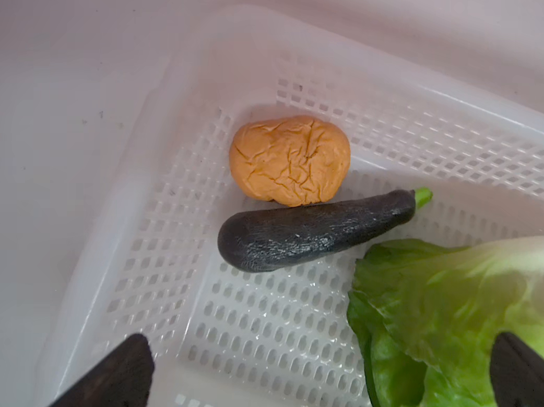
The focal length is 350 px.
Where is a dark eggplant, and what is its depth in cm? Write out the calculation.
Pixel: (267, 238)
Endpoints: (218, 247), (410, 219)
Size in pixels = sqrt((410 - 218)^2 + (247 - 219)^2) = 194 px
Real size ≈ 14.3 cm
Distance = focal length * real size / size in pixels = 350 * 14.3 / 194 = 25.8 cm
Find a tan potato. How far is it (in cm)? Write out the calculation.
Pixel: (291, 154)
Endpoints: (231, 170), (349, 153)
Size in pixels = sqrt((349 - 231)^2 + (170 - 153)^2) = 119 px
Real size ≈ 8.4 cm
Distance = focal length * real size / size in pixels = 350 * 8.4 / 119 = 24.7 cm
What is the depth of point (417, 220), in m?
0.293
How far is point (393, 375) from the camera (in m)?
0.198
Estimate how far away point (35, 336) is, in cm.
26.0
